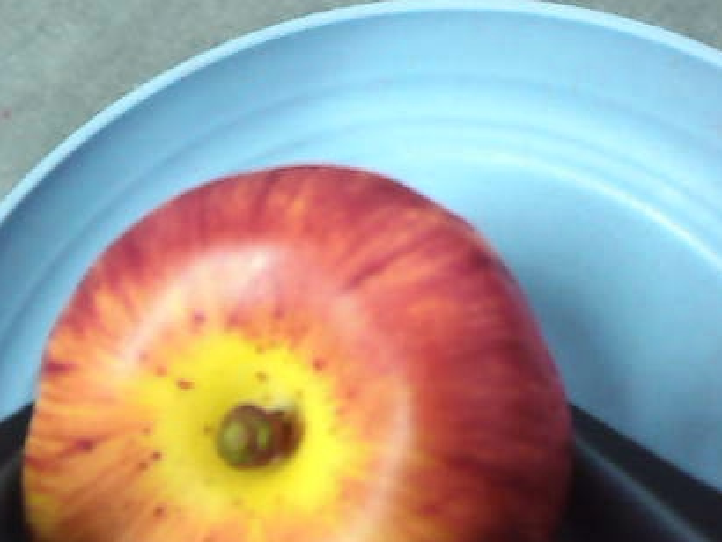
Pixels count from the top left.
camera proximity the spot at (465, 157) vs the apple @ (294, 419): The apple @ (294, 419)
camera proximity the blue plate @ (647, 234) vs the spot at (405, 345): The spot at (405, 345)
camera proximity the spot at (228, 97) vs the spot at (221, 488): The spot at (221, 488)
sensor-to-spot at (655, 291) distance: 157 millimeters
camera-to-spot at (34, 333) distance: 162 millimeters
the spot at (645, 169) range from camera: 164 millimeters
